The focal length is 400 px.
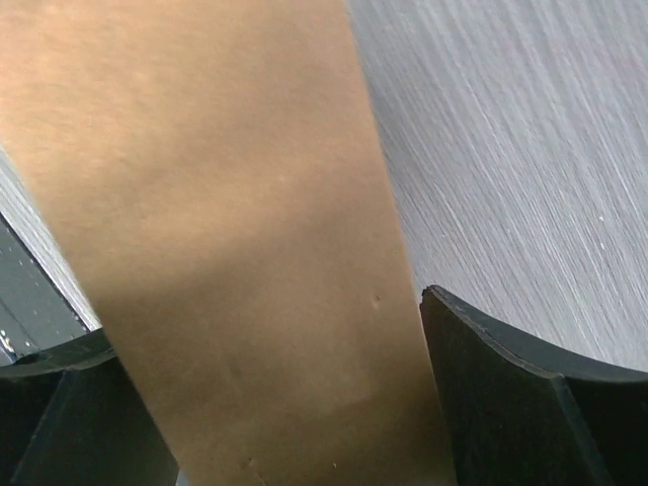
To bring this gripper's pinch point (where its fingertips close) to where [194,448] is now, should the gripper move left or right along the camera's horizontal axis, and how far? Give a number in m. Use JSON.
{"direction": "left", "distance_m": 0.026}

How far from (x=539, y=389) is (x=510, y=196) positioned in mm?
247

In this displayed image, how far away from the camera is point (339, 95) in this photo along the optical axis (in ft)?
0.253

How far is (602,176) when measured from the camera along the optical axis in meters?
0.286

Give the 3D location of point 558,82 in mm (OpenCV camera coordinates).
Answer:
(161, -111, 272)

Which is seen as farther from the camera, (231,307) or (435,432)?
(435,432)

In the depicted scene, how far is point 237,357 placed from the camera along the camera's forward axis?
0.086m

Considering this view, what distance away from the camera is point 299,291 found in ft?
0.284

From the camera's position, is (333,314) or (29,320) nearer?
(333,314)

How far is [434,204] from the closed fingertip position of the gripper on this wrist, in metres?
0.167

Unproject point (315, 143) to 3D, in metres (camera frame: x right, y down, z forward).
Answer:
(-0.002, -0.020, 0.078)

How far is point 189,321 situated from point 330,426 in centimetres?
4.4

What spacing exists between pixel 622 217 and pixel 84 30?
34.8 centimetres

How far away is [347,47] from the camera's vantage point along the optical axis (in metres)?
0.075

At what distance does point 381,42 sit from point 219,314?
0.243 meters

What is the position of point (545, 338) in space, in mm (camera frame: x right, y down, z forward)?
(174, 76, 311)

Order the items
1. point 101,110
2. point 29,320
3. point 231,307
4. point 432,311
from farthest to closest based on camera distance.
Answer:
point 29,320, point 432,311, point 231,307, point 101,110

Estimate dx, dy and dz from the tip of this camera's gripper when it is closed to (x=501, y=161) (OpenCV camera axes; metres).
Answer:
(0.129, -0.076, 0.133)

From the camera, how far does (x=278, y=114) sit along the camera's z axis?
73 mm

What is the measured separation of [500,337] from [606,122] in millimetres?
267

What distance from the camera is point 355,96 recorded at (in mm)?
79

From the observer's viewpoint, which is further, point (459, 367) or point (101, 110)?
point (459, 367)

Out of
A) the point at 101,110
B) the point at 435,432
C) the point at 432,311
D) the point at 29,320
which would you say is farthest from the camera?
the point at 29,320

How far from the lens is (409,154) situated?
0.280 meters

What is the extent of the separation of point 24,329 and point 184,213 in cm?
31.3

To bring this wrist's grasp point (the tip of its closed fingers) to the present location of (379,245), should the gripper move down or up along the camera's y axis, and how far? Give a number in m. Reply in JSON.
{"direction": "up", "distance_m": 0.017}

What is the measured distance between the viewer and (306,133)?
0.251ft
